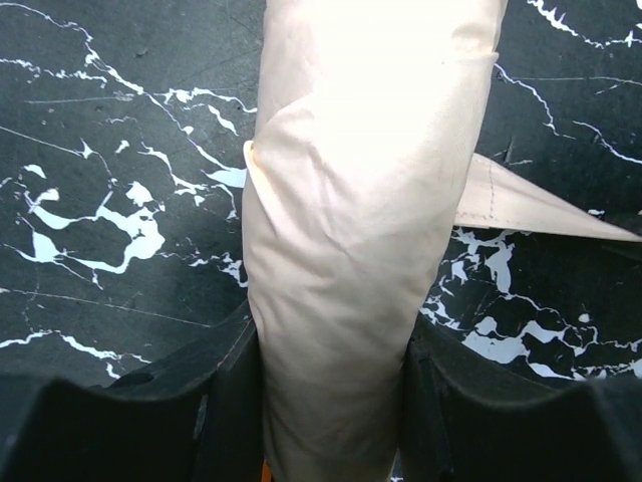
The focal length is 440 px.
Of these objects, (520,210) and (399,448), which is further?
(520,210)

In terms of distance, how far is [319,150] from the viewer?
0.292 feet

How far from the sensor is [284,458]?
116mm

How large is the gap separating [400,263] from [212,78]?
3.49 inches

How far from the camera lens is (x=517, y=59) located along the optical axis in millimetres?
152

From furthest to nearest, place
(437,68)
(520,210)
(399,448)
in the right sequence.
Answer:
(520,210)
(399,448)
(437,68)

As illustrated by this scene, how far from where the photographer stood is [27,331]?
142 millimetres

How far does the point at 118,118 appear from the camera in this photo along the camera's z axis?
0.137 meters

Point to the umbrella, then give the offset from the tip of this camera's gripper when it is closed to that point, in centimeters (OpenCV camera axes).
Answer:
(361,251), offset (0.5, -1.7, -5.9)

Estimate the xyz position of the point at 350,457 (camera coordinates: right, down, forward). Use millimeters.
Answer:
(8, 55, 109)

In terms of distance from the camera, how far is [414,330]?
0.351 ft

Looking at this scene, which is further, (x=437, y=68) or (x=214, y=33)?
(x=214, y=33)

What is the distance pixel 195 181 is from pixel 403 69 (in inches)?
3.22

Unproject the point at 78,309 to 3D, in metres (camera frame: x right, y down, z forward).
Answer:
(-0.079, 0.022, 0.143)

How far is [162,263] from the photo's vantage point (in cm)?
14.5

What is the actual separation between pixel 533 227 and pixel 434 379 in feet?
0.316

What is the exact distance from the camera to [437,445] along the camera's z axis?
80 millimetres

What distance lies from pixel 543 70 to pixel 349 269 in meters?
0.118
